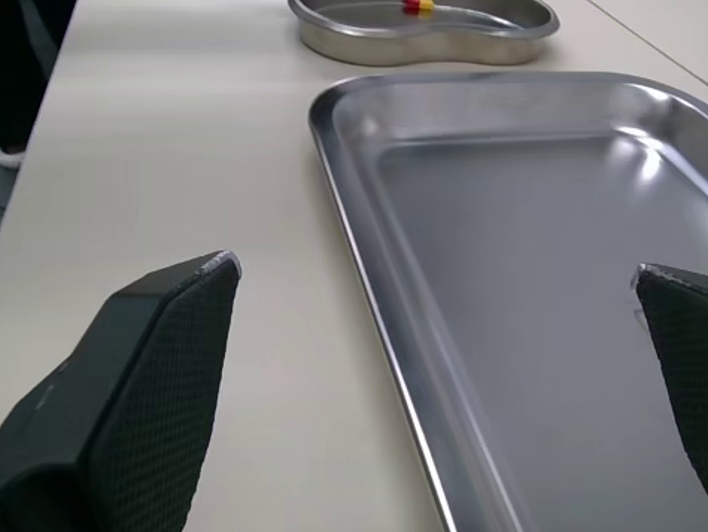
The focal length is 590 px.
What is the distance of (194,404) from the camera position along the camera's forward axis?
0.268ft

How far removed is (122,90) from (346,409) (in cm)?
21.5

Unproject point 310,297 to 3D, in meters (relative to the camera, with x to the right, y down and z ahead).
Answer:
(-0.014, 0.011, 0.200)

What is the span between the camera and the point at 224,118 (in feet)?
0.929

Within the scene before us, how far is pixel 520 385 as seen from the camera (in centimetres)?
17.9

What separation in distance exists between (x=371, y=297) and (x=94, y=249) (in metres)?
0.107

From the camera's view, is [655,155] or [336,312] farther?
[655,155]

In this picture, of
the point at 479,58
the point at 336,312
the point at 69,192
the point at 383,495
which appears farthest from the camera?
the point at 479,58

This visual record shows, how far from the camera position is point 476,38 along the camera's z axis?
0.334 m

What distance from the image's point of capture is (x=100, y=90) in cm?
29.7

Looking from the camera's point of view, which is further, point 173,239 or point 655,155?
point 655,155

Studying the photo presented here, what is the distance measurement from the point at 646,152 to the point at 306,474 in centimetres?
23.8

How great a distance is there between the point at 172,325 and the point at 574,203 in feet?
0.713

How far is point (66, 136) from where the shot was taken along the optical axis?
10.42 inches

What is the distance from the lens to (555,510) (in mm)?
151

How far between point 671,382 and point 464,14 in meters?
0.388

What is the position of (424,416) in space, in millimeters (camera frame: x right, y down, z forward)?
(17, 37, 144)

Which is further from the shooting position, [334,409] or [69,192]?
[69,192]

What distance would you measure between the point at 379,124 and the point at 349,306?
10.6 cm

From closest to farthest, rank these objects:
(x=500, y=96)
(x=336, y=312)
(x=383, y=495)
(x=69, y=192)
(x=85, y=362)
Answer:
(x=85, y=362) → (x=383, y=495) → (x=336, y=312) → (x=69, y=192) → (x=500, y=96)

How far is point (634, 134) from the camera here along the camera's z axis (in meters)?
0.298

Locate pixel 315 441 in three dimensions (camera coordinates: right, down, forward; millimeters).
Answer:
(-10, 48, 162)

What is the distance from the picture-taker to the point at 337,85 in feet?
0.862
